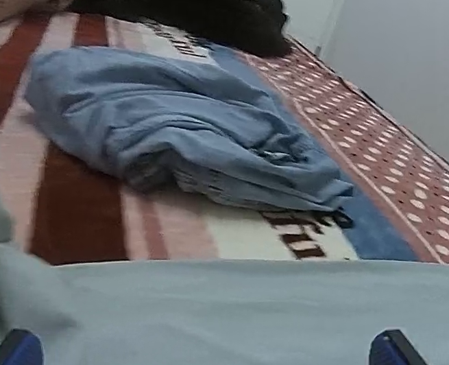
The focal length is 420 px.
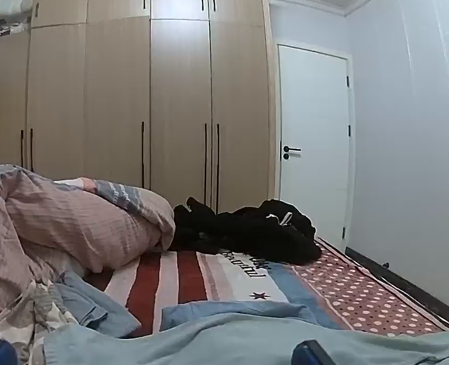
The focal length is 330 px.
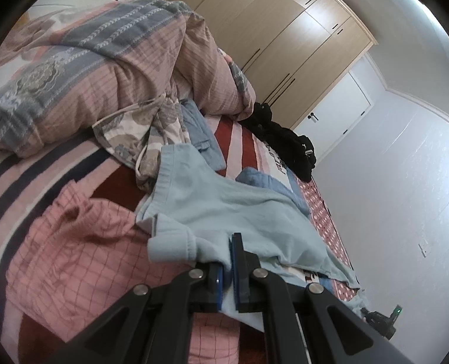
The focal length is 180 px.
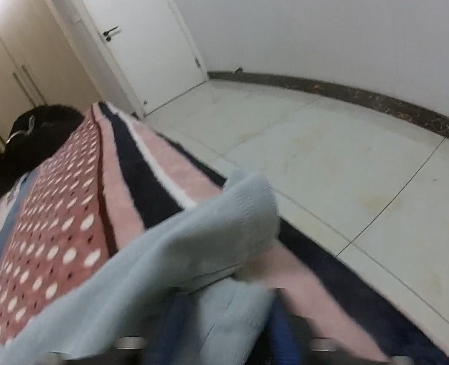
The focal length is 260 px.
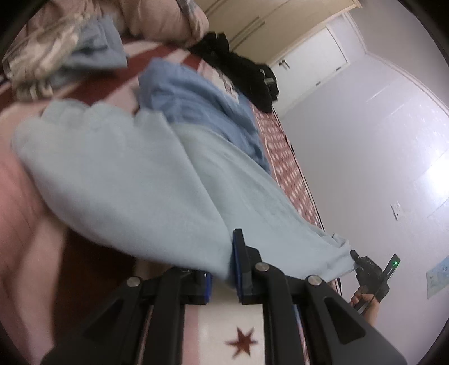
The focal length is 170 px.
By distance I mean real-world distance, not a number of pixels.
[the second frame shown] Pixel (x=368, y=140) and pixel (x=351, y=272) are 2.11 m apart.
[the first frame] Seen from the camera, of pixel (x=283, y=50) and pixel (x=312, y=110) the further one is pixel (x=283, y=50).
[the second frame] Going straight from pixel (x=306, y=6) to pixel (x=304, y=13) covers 0.10 m.
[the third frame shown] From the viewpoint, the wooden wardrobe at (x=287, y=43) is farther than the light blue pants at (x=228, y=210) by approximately 1.01 m.
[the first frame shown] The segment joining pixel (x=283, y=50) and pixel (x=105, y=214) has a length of 0.83 m.
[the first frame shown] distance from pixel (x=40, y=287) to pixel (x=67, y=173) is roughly 0.18 m
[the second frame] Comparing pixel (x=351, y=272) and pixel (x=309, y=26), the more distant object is pixel (x=309, y=26).
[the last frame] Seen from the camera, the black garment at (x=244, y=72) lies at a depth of 0.71 m.
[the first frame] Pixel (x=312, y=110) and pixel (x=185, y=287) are 0.52 m apart.
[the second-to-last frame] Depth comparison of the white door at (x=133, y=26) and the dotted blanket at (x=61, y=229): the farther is the white door.
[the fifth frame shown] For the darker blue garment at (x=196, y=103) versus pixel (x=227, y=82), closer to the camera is the darker blue garment at (x=196, y=103).
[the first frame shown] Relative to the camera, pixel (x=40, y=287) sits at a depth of 0.20 m.
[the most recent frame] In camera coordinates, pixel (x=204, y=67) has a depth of 0.63 m.
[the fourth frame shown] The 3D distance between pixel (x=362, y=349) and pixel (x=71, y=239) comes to 0.26 m.
